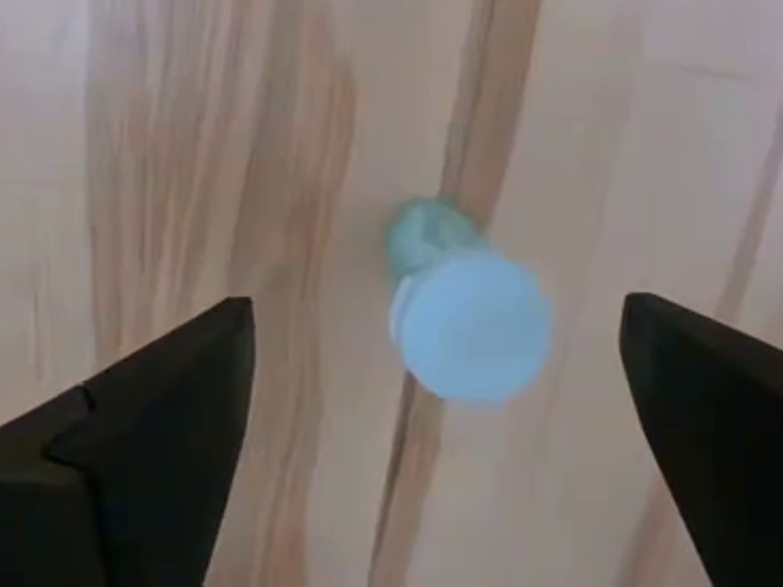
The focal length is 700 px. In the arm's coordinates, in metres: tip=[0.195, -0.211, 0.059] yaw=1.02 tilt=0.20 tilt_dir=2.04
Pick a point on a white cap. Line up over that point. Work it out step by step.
White cap: at (470, 317)
Going straight down, the gripper lands at: (427, 306)
Offset right in the image: about 0.007 m
Offset up in the image: about -0.002 m
Image right, in the arm's axes = (cos(yaw), sin(yaw)) = (cos(1.02), sin(1.02)) = (0.523, 0.852)
Image up, in the arm's axes = (-sin(yaw), cos(yaw)) = (-0.852, 0.523)
Move = offset right * image right + offset up * image up = 0.007 * (0.523, 0.852) + (-0.002) * (-0.852, 0.523) = (0.005, 0.005) m
Goal = tip + move = (0.195, -0.211) + (0.005, 0.005) = (0.200, -0.206) m
Length of the move = sqrt(0.005^2 + 0.005^2) = 0.007 m
Lined up to begin with (within 0.02 m)? 0.007 < 0.02, so yes
